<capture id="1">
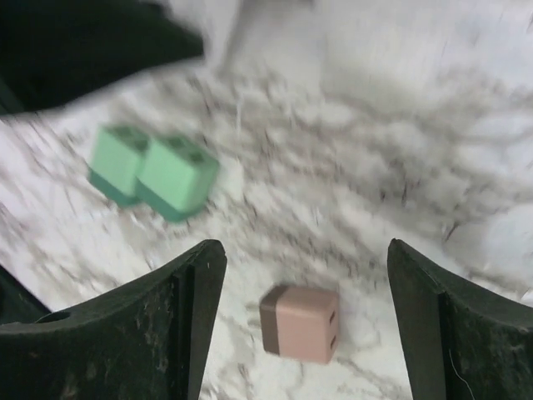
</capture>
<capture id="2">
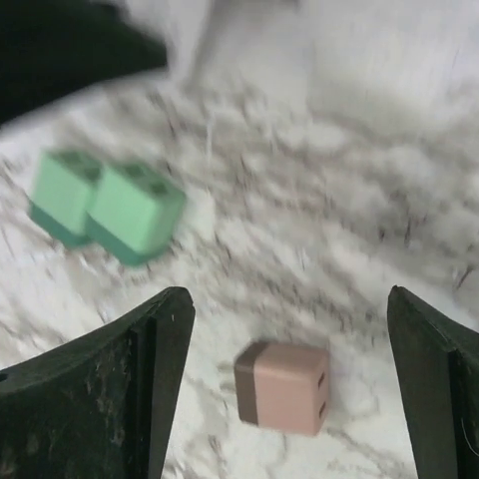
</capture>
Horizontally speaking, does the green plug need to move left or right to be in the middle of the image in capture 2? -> right
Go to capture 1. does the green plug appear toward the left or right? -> left
